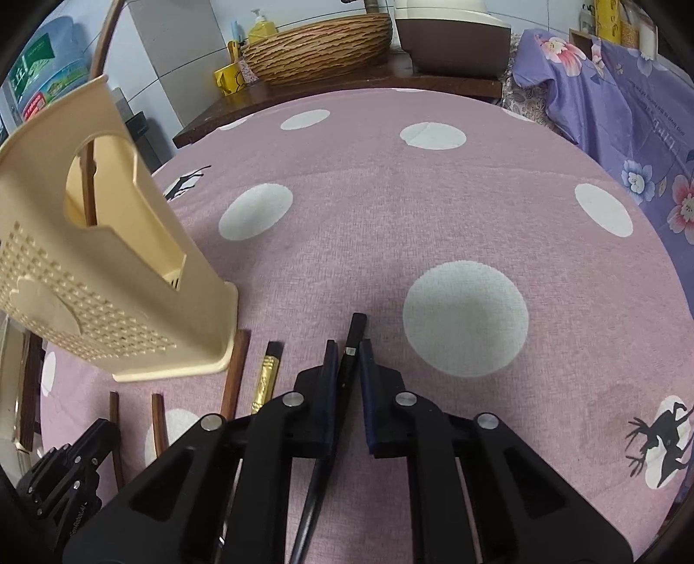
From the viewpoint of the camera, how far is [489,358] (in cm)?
11.4

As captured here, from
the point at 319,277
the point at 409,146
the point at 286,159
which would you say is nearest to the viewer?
the point at 319,277

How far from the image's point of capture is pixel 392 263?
0.157 m

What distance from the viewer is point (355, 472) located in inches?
3.82

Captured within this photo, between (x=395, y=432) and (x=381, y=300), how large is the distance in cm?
8.5

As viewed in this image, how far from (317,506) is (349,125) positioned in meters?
0.349

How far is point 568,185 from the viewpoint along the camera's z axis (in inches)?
6.65

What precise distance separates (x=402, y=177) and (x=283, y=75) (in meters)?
0.485

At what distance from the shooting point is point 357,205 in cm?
19.2

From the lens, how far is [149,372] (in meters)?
0.136

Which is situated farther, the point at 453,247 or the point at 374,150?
the point at 374,150

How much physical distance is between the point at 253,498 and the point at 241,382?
0.102m

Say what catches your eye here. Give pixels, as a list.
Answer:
- black chopstick (354, 343)

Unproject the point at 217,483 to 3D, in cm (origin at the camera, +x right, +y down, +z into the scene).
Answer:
(-3.3, 5.1, 4.6)

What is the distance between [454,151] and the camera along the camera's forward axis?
215 millimetres

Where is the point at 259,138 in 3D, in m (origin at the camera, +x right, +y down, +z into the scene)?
(-0.122, -0.195, 0.316)

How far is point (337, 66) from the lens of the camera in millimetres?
433
